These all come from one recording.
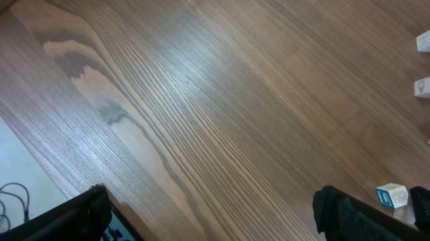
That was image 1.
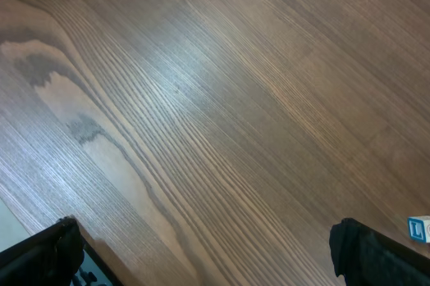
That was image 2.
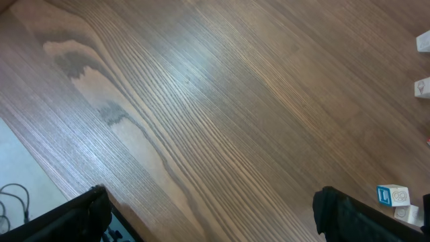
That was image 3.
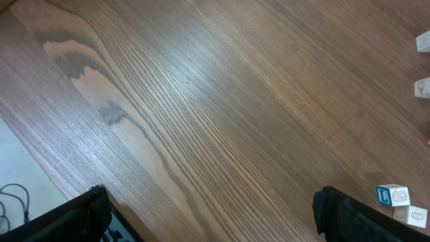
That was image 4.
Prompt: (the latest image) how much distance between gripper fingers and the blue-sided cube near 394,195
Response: Approximately 406 mm

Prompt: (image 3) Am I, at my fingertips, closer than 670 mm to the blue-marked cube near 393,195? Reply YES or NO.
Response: YES

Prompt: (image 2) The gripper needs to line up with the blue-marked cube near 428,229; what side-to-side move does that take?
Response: Right by 298 mm

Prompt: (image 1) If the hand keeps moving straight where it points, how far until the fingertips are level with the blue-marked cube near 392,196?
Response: Approximately 196 mm

